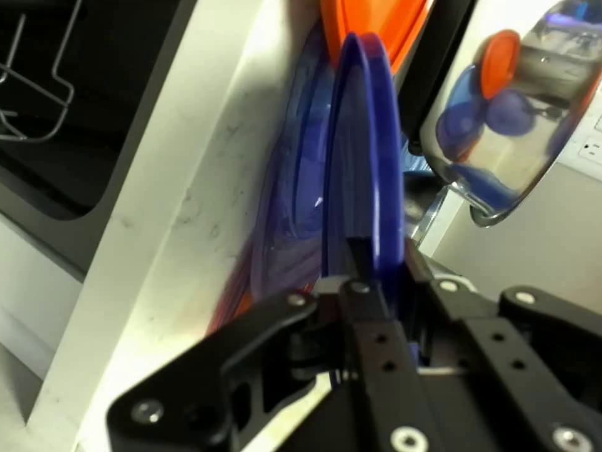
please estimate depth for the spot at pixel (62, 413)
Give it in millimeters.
Depth: 279 millimeters.

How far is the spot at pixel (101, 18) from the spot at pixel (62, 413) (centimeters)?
Close to 32.2 centimeters.

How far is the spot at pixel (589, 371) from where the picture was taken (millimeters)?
Approximately 107 millimeters.

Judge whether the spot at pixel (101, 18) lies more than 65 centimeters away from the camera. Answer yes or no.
no

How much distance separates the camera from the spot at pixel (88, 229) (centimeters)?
32.4 centimeters, roughly.

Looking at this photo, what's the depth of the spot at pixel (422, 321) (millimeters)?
Depth: 134 millimeters.

